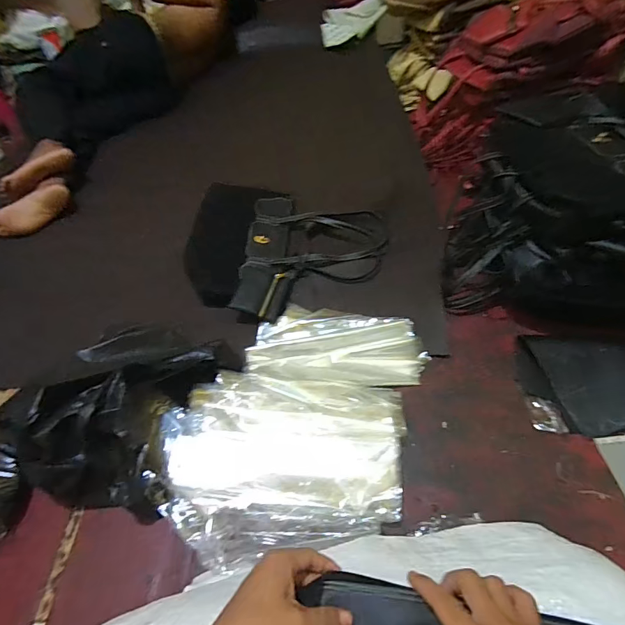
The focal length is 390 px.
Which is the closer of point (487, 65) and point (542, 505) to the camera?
point (542, 505)

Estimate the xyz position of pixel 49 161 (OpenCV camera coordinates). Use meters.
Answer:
(-0.817, -0.469, 1.216)

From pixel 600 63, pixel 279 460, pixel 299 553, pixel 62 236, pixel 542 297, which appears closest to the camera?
pixel 299 553

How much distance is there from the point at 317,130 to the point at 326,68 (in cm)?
15.1

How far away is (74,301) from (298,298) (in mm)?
886

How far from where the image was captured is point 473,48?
109.9 centimetres

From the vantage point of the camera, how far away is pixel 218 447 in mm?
642

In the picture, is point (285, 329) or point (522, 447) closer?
point (522, 447)

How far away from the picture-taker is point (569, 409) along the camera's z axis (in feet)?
2.244

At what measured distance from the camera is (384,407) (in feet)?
2.213

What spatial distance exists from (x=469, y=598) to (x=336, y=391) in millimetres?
392

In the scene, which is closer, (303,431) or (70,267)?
(303,431)

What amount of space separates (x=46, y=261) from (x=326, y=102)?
3.237 ft

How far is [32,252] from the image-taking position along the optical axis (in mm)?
1226

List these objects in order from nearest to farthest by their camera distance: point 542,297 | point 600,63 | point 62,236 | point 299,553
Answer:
point 299,553 → point 542,297 → point 600,63 → point 62,236

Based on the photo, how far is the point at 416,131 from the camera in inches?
47.12

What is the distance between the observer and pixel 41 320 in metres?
1.271

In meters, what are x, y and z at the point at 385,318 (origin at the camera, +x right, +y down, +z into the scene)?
(0.153, 0.012, 0.820)

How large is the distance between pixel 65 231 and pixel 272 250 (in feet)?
2.438

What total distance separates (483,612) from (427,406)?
15.98 inches

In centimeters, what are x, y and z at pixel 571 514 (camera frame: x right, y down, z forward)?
(38.7, 30.2, 58.6)

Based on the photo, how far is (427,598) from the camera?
0.332 metres

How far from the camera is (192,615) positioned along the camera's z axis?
0.387 meters
